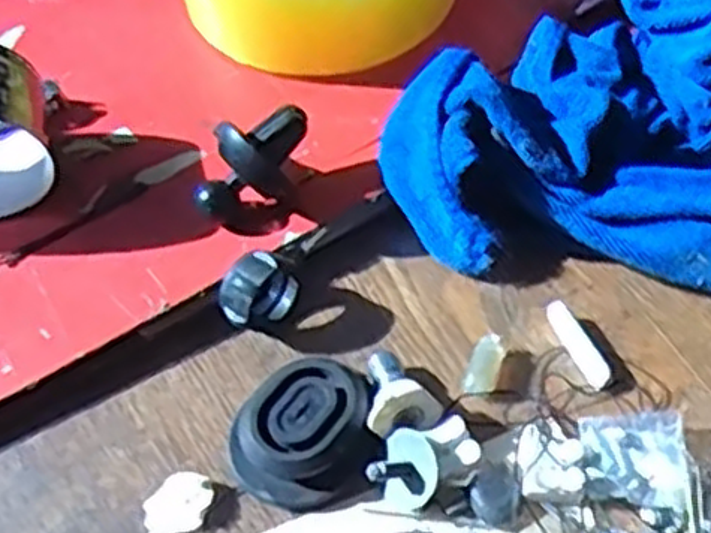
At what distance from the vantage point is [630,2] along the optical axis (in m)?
0.376

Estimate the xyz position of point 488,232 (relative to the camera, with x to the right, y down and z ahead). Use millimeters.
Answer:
(49, -12, 351)

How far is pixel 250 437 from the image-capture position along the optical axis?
0.318 m

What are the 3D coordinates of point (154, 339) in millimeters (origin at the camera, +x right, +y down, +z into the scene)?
(-69, 25, 348)

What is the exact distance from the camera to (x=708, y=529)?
30.6 centimetres

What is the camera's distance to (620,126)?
357 millimetres

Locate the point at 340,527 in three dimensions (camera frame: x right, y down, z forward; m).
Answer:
(-0.004, 0.083, 0.314)

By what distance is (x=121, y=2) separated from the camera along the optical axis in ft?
1.411

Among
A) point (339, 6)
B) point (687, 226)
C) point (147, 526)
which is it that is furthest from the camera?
point (339, 6)

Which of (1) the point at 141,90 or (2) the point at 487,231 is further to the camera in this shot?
(1) the point at 141,90

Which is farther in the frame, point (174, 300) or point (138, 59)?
point (138, 59)

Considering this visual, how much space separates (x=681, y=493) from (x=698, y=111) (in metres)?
0.148

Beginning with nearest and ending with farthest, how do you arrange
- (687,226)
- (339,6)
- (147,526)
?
1. (147,526)
2. (687,226)
3. (339,6)

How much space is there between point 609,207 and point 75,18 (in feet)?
0.785

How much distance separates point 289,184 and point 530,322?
10.3cm

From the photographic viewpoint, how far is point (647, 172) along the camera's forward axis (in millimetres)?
352

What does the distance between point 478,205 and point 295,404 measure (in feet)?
0.314

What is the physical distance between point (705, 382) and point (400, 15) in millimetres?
190

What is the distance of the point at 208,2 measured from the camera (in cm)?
40.9

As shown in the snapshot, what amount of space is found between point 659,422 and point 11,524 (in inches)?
8.22

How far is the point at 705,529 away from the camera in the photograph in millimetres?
306

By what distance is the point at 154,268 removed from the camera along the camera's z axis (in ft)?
1.167

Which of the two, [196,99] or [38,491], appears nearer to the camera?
[38,491]
